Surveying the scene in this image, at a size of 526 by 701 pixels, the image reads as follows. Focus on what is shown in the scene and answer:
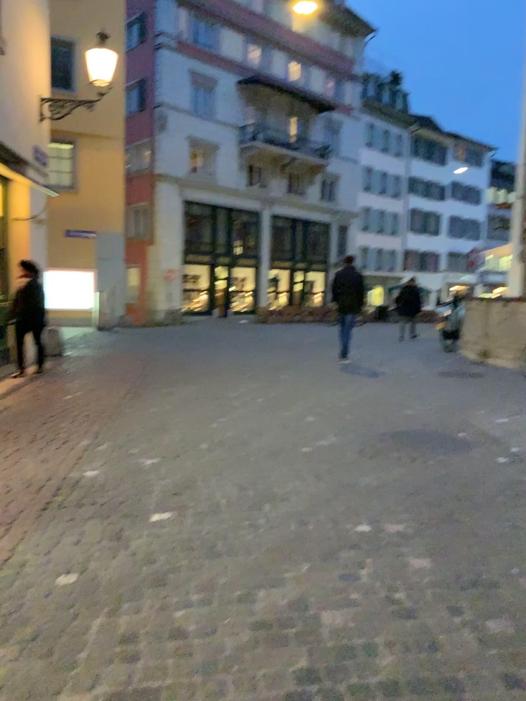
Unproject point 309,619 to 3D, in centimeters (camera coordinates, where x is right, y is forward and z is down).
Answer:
(19, 227, 108)

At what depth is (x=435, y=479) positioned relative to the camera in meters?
4.05

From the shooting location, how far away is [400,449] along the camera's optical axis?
4.73 metres

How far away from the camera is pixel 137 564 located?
2748 mm

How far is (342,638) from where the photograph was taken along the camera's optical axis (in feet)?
7.02

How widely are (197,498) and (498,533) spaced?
174 centimetres

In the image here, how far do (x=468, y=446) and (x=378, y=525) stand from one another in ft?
6.87

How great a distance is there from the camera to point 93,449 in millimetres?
4594

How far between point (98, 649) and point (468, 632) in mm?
1380

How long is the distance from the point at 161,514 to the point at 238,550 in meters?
0.65

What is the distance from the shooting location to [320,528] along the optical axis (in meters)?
3.13

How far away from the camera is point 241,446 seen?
4691mm

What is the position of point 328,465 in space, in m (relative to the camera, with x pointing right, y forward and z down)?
(0.49, 4.23, 0.90)

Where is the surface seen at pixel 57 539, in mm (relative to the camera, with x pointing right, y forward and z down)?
(-1072, 3043, 1032)

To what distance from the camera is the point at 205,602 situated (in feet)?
7.86

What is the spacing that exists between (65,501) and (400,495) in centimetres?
208

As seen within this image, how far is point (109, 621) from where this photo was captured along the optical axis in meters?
2.28
